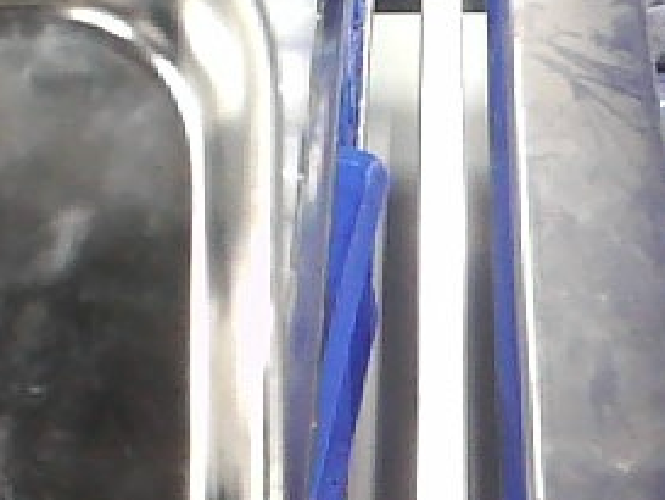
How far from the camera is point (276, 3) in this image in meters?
0.400

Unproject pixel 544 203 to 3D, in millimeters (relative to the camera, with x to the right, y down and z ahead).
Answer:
(51, -11, 297)

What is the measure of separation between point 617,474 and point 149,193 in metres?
0.139

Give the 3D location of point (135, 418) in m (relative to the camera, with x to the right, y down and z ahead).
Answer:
(-0.023, 0.020, 0.140)

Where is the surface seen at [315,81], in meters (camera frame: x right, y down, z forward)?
(-0.006, -0.054, 0.389)

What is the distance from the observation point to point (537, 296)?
279 millimetres

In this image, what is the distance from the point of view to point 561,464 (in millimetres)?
250

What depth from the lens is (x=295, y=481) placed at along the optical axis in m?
0.141

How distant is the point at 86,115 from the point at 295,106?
22.9cm

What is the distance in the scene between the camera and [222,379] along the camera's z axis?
0.152 metres

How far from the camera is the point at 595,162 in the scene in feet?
0.998

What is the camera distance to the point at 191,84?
0.154 meters

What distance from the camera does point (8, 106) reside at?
0.492 feet

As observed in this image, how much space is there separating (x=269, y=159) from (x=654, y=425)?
12.3 centimetres

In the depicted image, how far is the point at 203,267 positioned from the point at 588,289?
0.487 ft

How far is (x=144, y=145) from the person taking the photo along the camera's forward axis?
0.149 m
